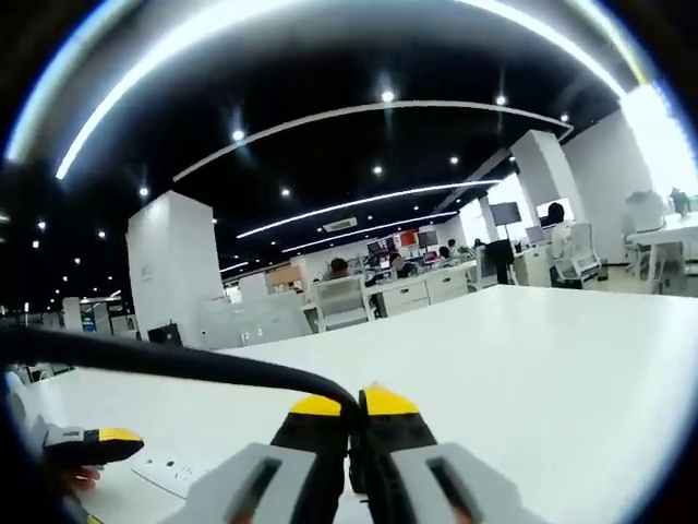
Q: Tell me the distance from the viewpoint to pixel (417, 299). (in cm)
A: 204 centimetres
Q: Which is further off, pixel (200, 247) or pixel (384, 177)?
A: Pixel (384, 177)
Q: what depth is pixel (534, 233) at
(in cm)
A: 242 centimetres
Q: Find the depth of pixel (462, 357). (in cm)
A: 29 centimetres
Q: Which object, pixel (492, 312) or pixel (481, 134), has more distance to the camera?
A: Pixel (481, 134)
Q: Pixel (481, 134) to pixel (534, 233), how far in cm?
A: 197 centimetres
Q: How far is pixel (417, 299) from pixel (384, 177) in cm?
A: 308 centimetres
